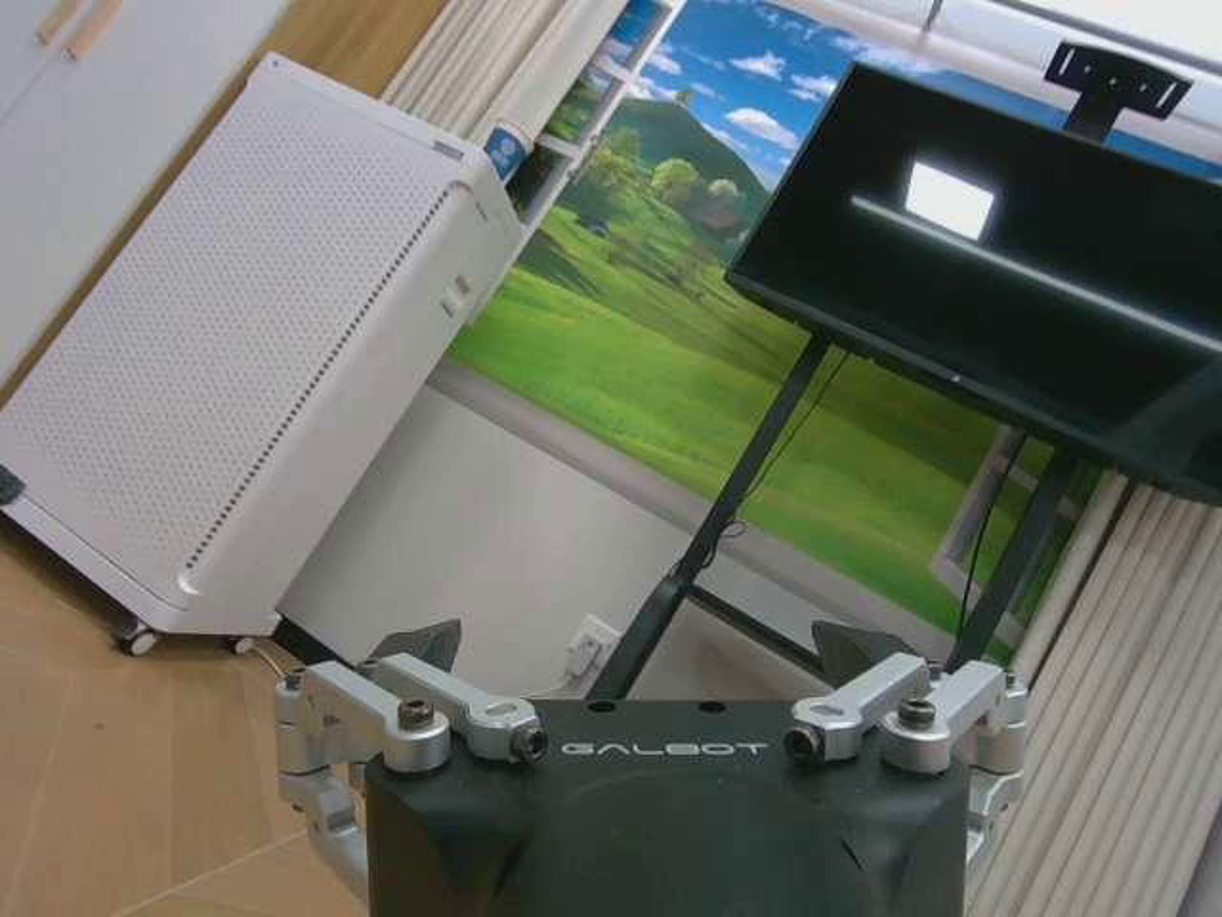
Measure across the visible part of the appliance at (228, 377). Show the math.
True size ≈ 99.0 cm
Opposite edges: (96, 582), (400, 112)
Size in the image = √((400 − 96)² + (582 − 112)²) = 560 px
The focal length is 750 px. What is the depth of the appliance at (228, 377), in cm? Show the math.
Depth = focal length × true size / size in the image = 750 × 99.0 / 560 = 132.6 cm
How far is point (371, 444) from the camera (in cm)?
149.7
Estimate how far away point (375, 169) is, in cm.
137.0
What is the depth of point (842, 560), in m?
1.556
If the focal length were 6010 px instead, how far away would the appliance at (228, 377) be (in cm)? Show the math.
Depth = focal length × true size / size in the image = 6010 × 99.0 / 560 = 1062.5 cm
